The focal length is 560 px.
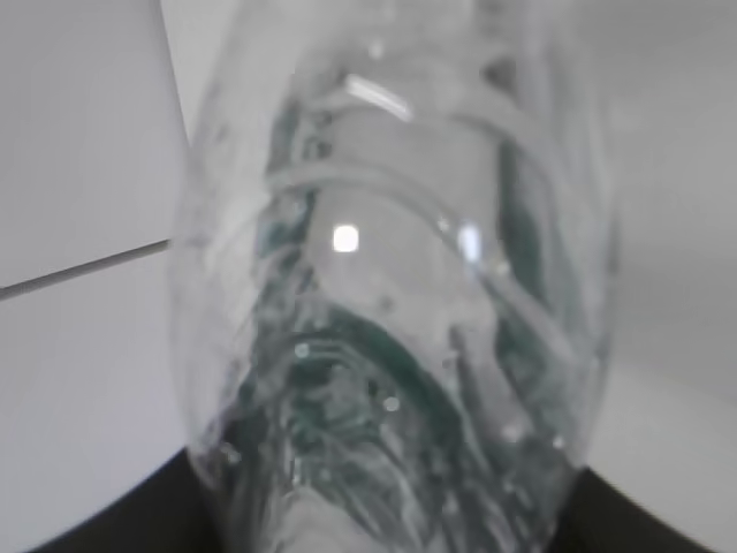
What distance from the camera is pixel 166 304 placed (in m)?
0.42

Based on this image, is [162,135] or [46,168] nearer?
[46,168]

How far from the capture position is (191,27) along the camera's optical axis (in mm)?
397

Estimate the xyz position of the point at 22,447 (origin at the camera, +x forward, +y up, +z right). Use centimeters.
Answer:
(37.3, -12.4, -22.6)

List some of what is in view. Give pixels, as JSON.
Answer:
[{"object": "bottle", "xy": [392, 288]}]

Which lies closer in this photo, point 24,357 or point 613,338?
point 613,338

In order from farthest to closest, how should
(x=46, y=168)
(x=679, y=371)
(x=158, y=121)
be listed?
(x=158, y=121) → (x=46, y=168) → (x=679, y=371)

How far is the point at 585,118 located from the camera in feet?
0.67

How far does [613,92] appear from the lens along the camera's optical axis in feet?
0.67

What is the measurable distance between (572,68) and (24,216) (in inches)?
12.43

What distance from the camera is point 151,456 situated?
1.442 ft

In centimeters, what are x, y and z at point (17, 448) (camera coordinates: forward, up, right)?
(37.1, -12.4, -22.8)

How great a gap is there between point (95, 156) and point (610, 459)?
1.121 feet

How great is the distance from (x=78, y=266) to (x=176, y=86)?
14.0cm

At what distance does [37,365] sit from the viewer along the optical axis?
36.7cm

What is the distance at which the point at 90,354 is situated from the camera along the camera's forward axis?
0.39 m

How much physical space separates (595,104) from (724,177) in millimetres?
48

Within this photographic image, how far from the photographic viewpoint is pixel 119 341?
1.315ft
